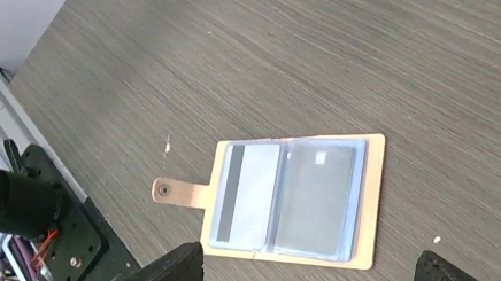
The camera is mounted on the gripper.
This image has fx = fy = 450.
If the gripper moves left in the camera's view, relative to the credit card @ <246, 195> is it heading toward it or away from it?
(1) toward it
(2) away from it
(1)

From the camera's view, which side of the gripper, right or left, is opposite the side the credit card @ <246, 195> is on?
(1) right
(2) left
(1)

